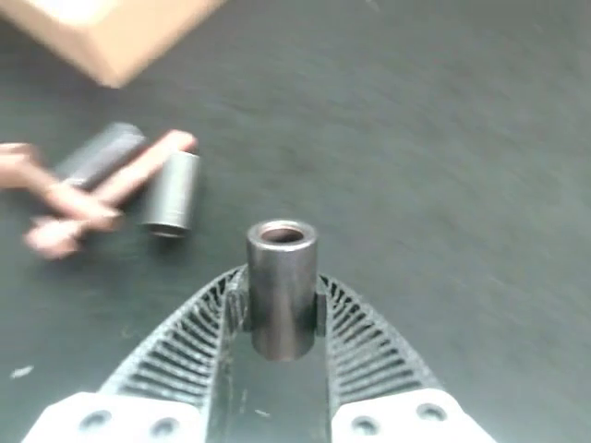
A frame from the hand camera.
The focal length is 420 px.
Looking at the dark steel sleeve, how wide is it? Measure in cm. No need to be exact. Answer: Maybe 2 centimetres.
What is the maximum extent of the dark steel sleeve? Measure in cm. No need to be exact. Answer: 4 centimetres.
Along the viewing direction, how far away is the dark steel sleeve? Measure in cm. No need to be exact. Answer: The depth is 10 centimetres.
